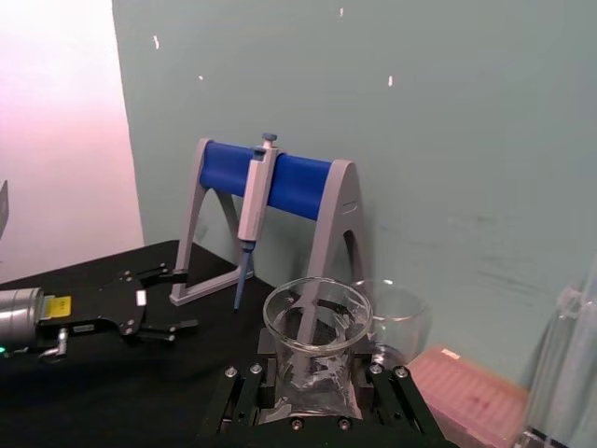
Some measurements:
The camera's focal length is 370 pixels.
Give me the range from the camera to pixel (143, 220). Give it in mm. A rough figure will do.

Pixel (143, 220) appears at a camera distance of 1105 millimeters.

Give me the range from the camera to pixel (280, 142). Give it in mm. A rough figure will do.

Pixel (280, 142) appears at a camera distance of 595 millimeters.

Give me the range from the camera to pixel (22, 422). Give it in mm. A rough figure will do.

Pixel (22, 422) appears at a camera distance of 393 millimeters.

Give me the range from the camera to pixel (339, 147). Give it in mm. A rough figure will do.

Pixel (339, 147) appears at a camera distance of 512 millimeters.

Give me the range from the camera to pixel (550, 330). Give it in mm. A rough figure will do.

Pixel (550, 330) appears at a camera distance of 352 millimeters.

Give me the range from the camera to pixel (558, 189). Give it in mm. A rough figure will do.

Pixel (558, 189) appears at a camera distance of 337 millimeters.

Pixel (26, 271) — depth in mm? A rough figure will do.

Pixel (26, 271) has a depth from the camera of 949 millimeters.

